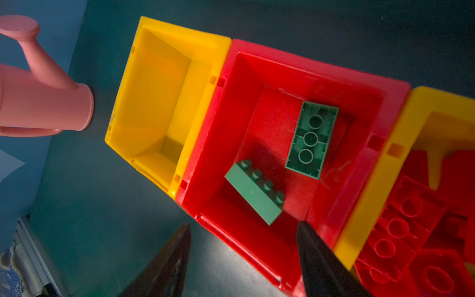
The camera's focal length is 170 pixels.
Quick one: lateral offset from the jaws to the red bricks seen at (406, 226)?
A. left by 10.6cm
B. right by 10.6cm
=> B
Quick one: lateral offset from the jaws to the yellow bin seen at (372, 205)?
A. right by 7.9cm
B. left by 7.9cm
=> A
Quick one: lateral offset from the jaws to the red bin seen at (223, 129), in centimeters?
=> left by 1.8cm
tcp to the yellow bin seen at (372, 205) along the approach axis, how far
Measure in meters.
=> 0.014m
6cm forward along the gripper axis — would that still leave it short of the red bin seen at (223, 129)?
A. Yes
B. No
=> A
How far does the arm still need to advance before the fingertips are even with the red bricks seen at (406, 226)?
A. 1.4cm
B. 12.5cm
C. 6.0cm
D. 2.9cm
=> A
